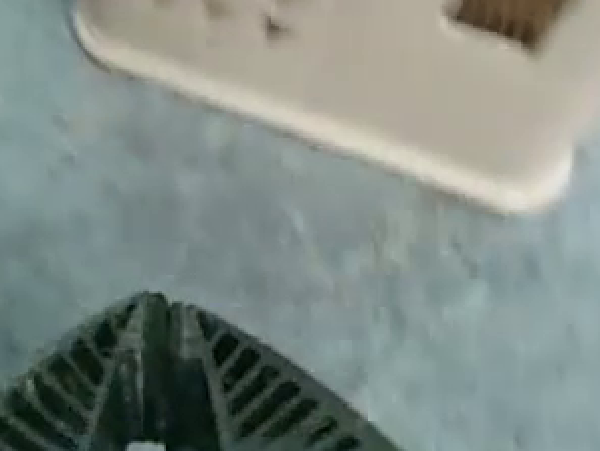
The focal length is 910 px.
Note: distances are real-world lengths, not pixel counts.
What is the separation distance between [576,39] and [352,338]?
0.275 feet

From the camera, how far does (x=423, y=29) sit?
203 millimetres

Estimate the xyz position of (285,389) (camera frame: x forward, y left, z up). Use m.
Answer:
(0.109, 0.002, -0.019)

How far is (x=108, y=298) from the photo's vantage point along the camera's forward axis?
213 millimetres

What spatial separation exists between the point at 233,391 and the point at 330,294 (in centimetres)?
11.7

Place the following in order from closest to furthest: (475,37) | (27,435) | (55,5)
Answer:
(27,435) < (475,37) < (55,5)

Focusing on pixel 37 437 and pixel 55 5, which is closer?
pixel 37 437

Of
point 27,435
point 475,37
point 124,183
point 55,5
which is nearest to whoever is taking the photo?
point 27,435

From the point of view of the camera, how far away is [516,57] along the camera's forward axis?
0.667ft

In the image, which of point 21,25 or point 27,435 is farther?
point 21,25

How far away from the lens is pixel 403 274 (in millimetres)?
230

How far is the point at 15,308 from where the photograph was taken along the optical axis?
208 mm

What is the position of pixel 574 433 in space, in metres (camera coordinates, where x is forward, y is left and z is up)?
(0.218, -0.062, -0.047)

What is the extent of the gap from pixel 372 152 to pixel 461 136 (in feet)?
0.080

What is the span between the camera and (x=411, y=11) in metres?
0.199

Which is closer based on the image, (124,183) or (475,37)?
(475,37)

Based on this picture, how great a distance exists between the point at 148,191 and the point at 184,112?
0.027 m

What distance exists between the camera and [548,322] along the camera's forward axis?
0.230 m

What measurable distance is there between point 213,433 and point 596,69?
13.4 cm

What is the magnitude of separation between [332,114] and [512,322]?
68 mm

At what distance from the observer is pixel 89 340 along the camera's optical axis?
11.6 cm

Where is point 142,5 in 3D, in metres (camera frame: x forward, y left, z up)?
(0.223, 0.039, 0.055)

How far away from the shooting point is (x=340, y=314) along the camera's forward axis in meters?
0.222
